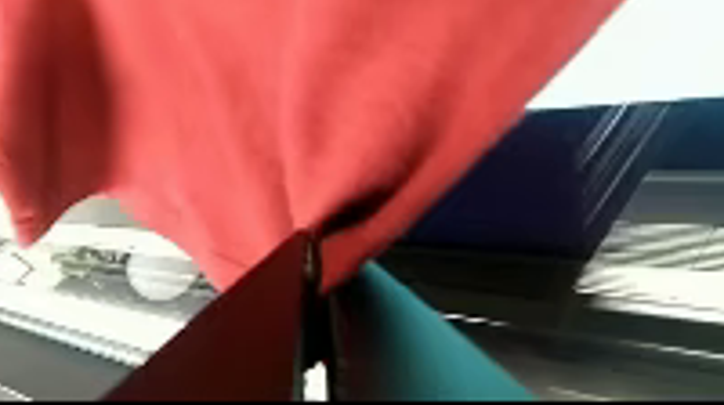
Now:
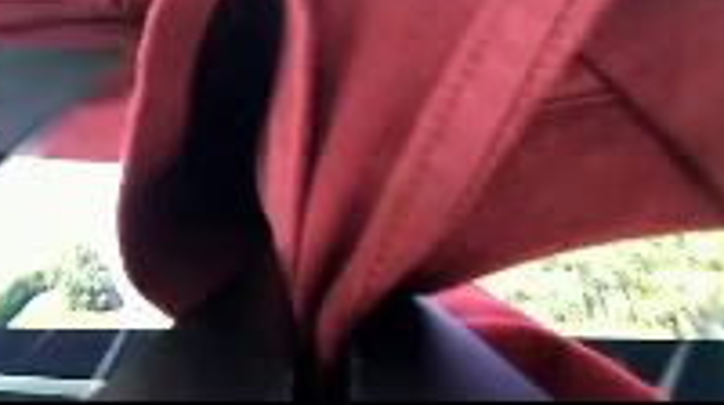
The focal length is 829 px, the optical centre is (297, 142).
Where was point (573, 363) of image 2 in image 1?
on the gripper
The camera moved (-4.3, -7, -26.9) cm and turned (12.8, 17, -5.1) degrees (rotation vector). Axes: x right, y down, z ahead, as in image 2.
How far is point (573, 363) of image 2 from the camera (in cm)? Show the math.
Same point in image 1: it moves with the camera, so can't triangulate
Depth ≈ 15.1 cm
